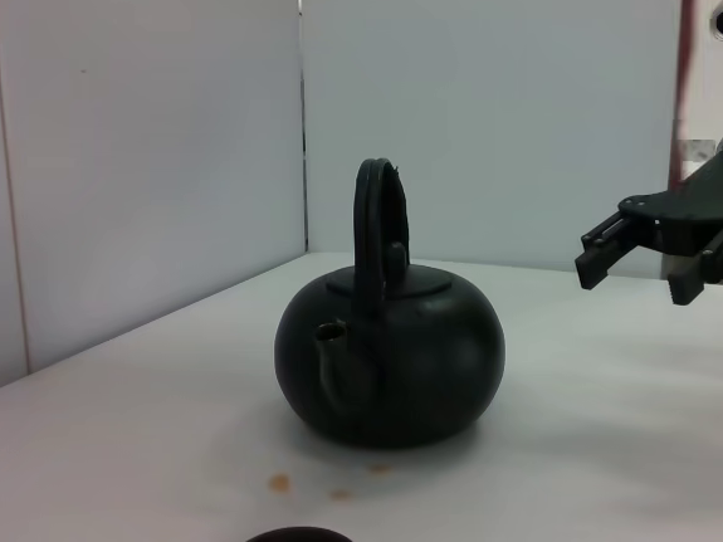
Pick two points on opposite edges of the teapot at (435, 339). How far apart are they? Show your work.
Physical size ≈ 11.9 cm
Endpoints: (317, 278), (501, 374)
Size in pixels = sqrt((501 - 317)^2 + (374 - 278)^2) = 208 px
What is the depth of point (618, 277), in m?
0.79
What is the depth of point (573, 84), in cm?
77.3
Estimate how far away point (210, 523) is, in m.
0.36
